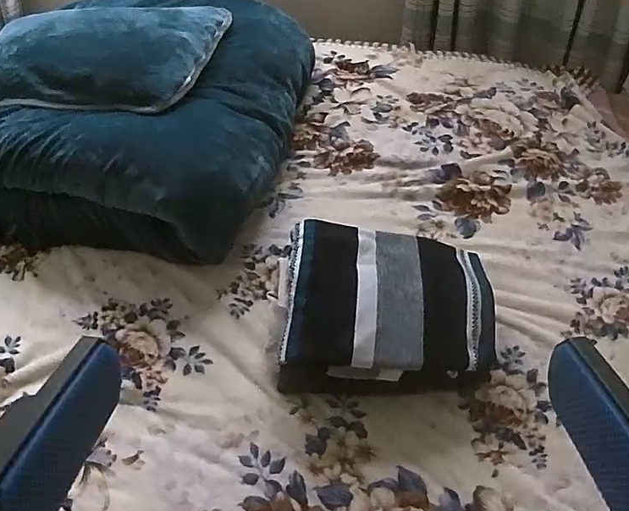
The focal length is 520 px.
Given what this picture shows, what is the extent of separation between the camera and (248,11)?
1362 mm

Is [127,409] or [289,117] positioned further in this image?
[289,117]

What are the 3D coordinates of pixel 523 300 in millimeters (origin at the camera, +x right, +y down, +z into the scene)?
(419, 100, 982)

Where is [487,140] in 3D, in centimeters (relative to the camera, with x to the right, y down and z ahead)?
(47.5, -31.0, 133.6)

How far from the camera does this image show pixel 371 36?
1.904 m

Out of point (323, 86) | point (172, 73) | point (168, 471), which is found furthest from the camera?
point (323, 86)

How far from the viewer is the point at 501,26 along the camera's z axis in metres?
1.716

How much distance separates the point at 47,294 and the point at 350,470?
68.4cm

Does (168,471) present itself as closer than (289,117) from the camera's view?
Yes

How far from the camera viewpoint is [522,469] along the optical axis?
772 millimetres

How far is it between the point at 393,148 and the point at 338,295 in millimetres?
608

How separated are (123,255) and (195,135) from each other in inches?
11.83

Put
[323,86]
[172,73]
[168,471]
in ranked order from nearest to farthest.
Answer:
[168,471] < [172,73] < [323,86]

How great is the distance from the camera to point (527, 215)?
1.142m

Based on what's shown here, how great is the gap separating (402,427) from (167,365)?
42.1 centimetres

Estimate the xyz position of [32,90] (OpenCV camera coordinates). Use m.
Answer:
(-0.696, -0.378, 1.079)

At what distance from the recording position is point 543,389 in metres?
0.859

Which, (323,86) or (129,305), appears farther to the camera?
(323,86)

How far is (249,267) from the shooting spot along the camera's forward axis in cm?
103.9

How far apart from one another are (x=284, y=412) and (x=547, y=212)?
768 mm

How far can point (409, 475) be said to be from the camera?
0.778 m

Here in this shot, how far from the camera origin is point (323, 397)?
0.859m

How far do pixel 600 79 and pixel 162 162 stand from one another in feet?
5.525
